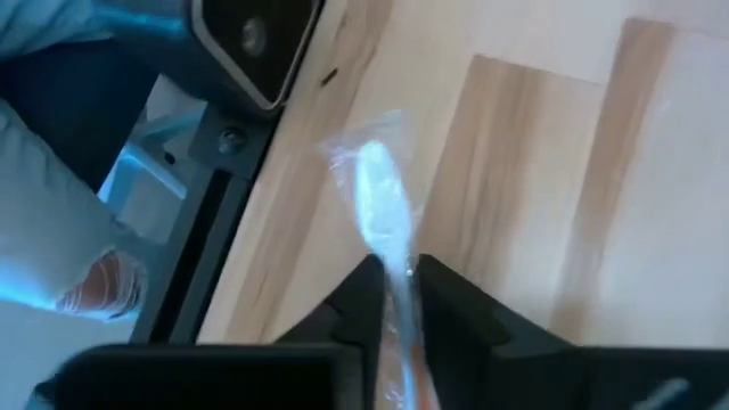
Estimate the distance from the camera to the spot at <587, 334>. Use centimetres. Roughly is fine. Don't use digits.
ten centimetres
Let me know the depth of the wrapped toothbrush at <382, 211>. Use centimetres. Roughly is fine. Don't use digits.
eleven centimetres
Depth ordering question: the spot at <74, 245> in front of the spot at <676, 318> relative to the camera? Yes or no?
no
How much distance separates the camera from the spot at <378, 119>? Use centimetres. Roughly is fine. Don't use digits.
twelve centimetres
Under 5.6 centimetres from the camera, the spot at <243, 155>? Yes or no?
no
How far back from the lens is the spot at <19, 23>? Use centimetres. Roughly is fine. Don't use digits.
forty-three centimetres
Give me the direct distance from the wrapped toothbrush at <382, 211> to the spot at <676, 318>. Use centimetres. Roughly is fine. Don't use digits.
nine centimetres
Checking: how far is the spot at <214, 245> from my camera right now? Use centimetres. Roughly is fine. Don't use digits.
twelve centimetres
